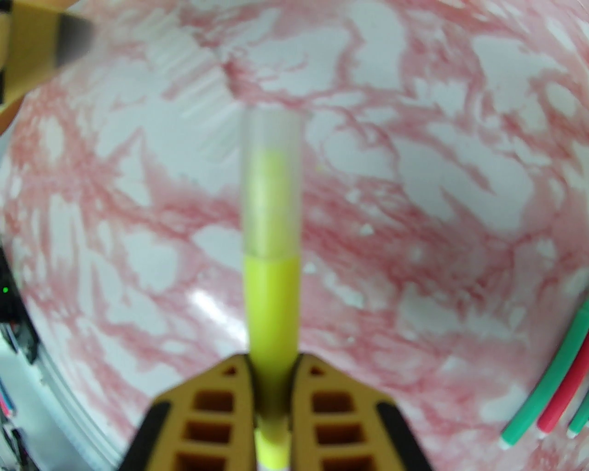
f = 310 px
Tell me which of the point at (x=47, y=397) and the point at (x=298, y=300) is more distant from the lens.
the point at (x=47, y=397)
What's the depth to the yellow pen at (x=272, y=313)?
about 74 millimeters
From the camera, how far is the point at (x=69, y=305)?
about 242 millimeters
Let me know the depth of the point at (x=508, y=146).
about 129 millimeters
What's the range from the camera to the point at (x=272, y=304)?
about 74 millimeters
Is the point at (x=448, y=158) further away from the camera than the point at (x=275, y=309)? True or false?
true
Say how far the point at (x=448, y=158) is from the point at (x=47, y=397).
about 511 millimeters
